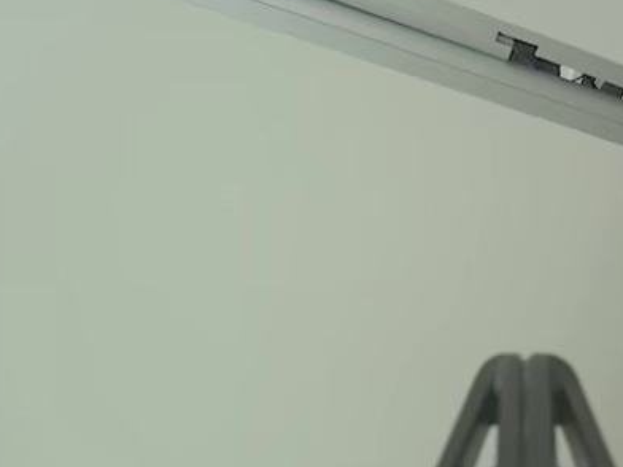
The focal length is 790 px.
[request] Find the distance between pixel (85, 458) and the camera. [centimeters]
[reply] It's 100 centimeters away.
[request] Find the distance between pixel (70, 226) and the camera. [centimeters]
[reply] It's 84 centimeters away.
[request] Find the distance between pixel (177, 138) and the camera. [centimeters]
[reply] It's 76 centimeters away.
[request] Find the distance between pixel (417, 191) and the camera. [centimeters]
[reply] It's 73 centimeters away.
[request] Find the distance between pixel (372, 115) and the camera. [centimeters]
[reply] It's 71 centimeters away.
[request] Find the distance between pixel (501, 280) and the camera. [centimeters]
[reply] It's 75 centimeters away.
